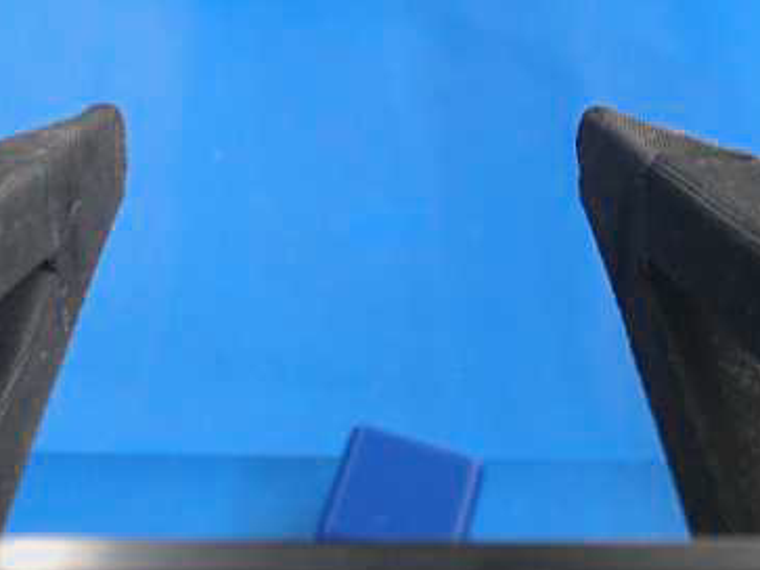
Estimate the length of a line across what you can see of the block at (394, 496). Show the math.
Physical span: about 4.0 cm
Opposite edges: (335, 480), (470, 517)
Span in the image = sqrt((470 - 335)^2 + (517 - 480)^2) = 140 px
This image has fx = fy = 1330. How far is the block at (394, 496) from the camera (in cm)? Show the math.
Distance = focal length * physical span / span in the image = 1330 * 4.0 / 140 = 38.0 cm
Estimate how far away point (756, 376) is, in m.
0.13
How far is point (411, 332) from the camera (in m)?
0.46
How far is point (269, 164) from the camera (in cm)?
50.6
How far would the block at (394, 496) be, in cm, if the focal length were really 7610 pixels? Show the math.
Distance = focal length * physical span / span in the image = 7610 * 4.0 / 140 = 217.4 cm
